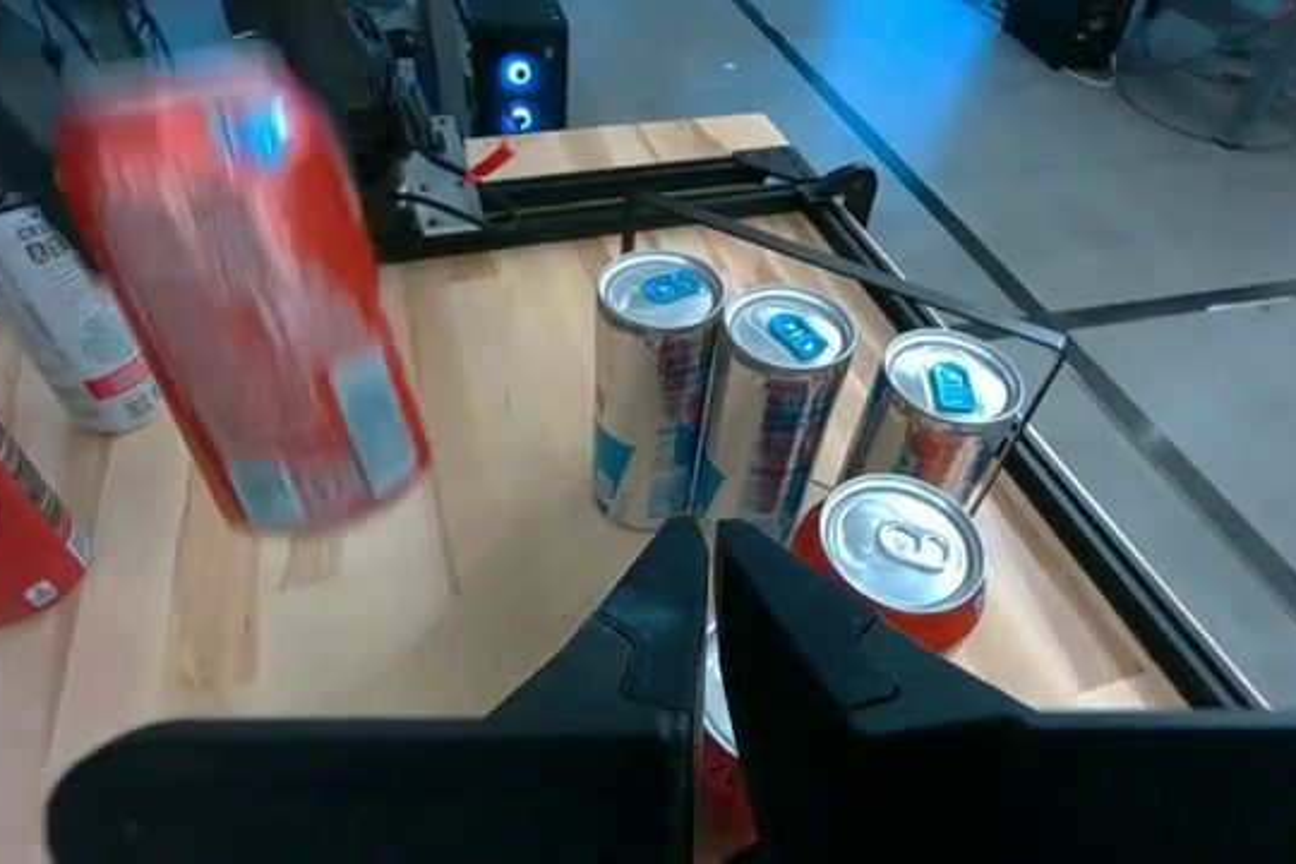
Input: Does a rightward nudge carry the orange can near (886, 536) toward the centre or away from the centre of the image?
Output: away from the centre
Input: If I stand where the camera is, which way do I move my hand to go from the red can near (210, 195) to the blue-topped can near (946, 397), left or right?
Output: right
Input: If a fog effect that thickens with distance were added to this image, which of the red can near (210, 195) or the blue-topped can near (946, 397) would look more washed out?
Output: the blue-topped can
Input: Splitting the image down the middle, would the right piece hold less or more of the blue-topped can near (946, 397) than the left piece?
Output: more
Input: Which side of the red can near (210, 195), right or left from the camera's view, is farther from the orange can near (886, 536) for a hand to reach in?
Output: left
